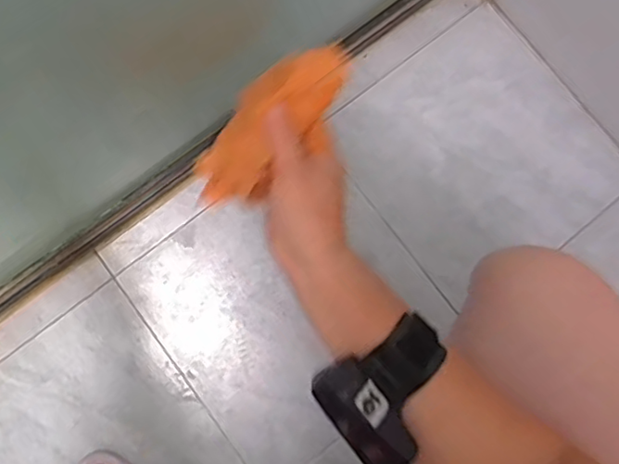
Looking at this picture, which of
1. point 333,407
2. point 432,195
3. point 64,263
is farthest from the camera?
point 432,195

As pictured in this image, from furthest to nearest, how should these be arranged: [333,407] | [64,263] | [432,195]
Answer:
[432,195] > [64,263] > [333,407]

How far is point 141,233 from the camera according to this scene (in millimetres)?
701

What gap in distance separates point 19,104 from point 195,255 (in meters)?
0.312

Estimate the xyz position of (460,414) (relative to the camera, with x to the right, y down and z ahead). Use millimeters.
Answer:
(89, 109, 400)

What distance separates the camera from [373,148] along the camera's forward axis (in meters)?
0.743

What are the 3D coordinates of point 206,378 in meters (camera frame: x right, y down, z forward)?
(-0.122, 0.165, 0.708)

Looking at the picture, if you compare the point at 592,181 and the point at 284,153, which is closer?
the point at 284,153

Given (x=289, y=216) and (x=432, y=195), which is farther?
(x=432, y=195)

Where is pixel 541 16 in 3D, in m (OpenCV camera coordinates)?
(0.278, -0.263, 0.734)

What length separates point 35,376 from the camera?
676 mm

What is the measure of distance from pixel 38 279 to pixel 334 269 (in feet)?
1.301

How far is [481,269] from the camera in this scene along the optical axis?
0.517 meters

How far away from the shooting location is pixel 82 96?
753mm

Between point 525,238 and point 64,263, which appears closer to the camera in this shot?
point 64,263

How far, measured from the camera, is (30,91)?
2.417 feet

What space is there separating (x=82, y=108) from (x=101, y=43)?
3.56 inches

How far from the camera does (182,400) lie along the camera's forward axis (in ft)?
2.301

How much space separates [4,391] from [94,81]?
1.285ft

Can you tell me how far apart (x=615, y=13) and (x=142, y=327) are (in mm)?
621

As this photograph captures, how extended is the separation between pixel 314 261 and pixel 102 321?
38.3 cm

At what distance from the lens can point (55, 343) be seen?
0.682 m

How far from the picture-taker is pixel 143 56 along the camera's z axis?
0.748 m
